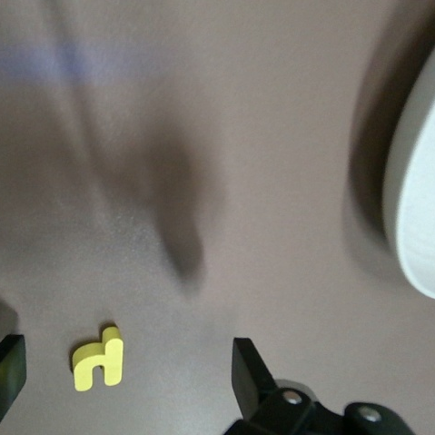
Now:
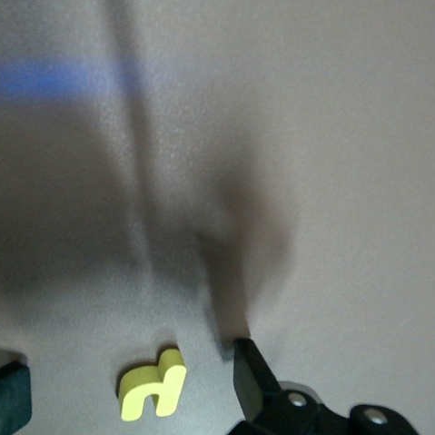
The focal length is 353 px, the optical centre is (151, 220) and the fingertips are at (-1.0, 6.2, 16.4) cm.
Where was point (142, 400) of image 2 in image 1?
[91, 370]
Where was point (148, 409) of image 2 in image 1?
[97, 379]
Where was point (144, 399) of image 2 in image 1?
[92, 369]
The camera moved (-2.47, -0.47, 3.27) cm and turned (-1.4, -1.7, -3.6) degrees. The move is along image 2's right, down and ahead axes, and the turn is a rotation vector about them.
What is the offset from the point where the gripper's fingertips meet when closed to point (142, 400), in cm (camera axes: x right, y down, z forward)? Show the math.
Match in image 1: (91, 370)
Lens distortion: small
With the camera's turn undone = (91, 370) rotated by (1.4, 1.7, 3.6) degrees = (93, 356)
Shift in x = 93 - 142 = -49 px
Pixels from centre = 93 - 151 = -58 px
Depth = (focal length * move right - pixels from centre * move ahead) / shift = (353 * (-2.47) - (-58) * 3.27) / (-49) = (-871.91 - (-189.66)) / (-49) = -682.25 / (-49) = 13.9 cm
Right of the camera = (x - centre x) * depth / focal length = (142 - 151) * 13.9 / 353 = -0.4 cm
Down from the camera = (y - centre y) * depth / focal length = (400 - 220) * 13.9 / 353 = 7.1 cm
Offset = (right, down, depth) - fingertips = (-0.4, 7.1, 13.9) - (-1.0, 6.2, 16.4) = (0.6, 0.9, -2.5) cm
Would closing now pinch that exact spot? maybe
